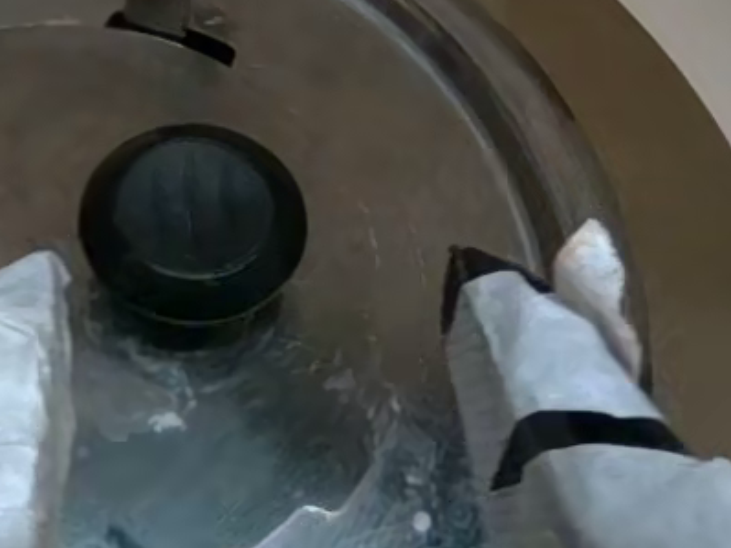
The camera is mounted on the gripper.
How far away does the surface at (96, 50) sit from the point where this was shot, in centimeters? Its depth is about 26.6 cm.
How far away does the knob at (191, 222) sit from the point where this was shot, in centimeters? Its depth is about 22.4 cm.
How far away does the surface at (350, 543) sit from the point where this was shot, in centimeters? Its depth is about 21.7 cm.
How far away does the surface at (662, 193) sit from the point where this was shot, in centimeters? Its depth is about 26.4 cm.
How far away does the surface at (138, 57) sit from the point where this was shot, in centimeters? Its depth is about 26.6 cm.
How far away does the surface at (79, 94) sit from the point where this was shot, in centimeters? Its depth is about 25.9 cm.
